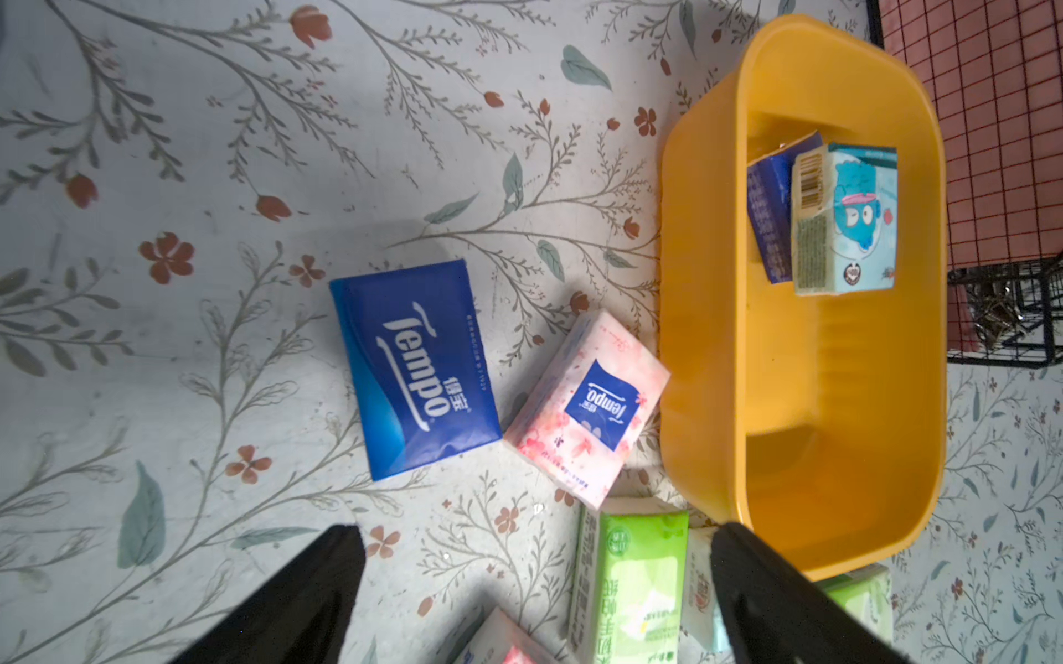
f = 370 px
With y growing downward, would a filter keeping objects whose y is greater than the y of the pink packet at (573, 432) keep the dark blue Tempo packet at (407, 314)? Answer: no
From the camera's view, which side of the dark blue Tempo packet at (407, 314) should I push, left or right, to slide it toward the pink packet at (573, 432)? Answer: left
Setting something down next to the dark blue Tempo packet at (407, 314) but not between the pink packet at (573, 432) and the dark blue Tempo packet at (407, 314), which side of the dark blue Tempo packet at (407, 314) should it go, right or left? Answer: left
